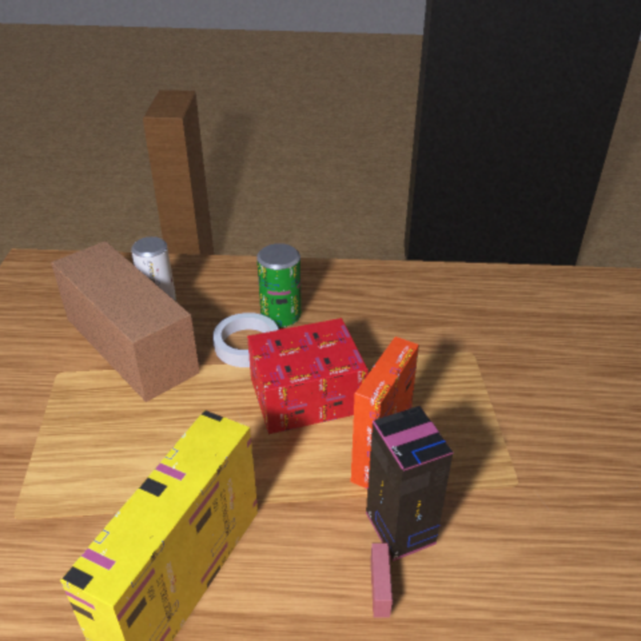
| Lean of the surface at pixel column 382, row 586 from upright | 90 deg |
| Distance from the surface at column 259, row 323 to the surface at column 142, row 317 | 205 millimetres |
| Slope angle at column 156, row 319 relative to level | 0 deg |
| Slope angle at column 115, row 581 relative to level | 0 deg |
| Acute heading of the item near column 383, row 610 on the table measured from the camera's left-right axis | 89 deg |
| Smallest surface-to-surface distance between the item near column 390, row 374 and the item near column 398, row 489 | 24 millimetres |
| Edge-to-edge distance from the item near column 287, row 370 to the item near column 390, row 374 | 36 millimetres |
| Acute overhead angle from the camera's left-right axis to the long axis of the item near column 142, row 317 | 49 deg |
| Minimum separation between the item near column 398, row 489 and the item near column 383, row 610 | 6 millimetres |
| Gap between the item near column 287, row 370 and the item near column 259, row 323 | 25 millimetres |
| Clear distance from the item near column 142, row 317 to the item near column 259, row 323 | 41 millimetres |
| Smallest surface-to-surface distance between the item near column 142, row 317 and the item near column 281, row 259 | 142 millimetres |
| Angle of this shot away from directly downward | 50 deg |
